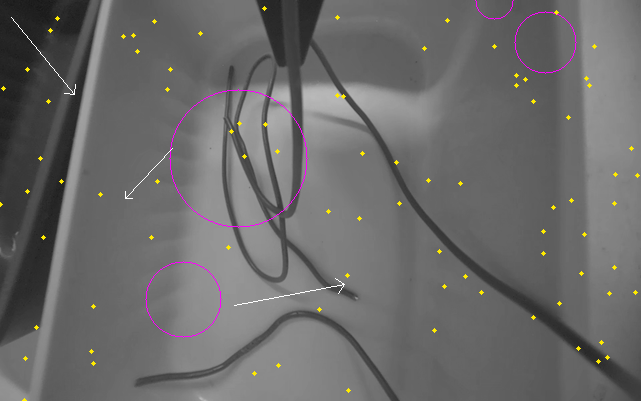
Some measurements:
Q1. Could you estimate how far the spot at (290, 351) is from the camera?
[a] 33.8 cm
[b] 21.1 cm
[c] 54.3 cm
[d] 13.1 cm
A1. d

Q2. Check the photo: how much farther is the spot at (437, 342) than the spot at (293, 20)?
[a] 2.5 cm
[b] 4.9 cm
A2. b

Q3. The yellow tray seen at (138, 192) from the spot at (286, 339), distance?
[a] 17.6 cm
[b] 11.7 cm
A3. b

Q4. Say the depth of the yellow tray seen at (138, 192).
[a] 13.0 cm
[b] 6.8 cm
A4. a

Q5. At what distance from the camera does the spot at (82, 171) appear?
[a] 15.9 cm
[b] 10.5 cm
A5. b

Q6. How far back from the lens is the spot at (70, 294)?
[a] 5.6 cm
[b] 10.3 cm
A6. b

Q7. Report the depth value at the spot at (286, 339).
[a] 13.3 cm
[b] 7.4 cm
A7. a

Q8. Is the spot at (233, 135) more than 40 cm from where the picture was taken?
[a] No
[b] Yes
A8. a

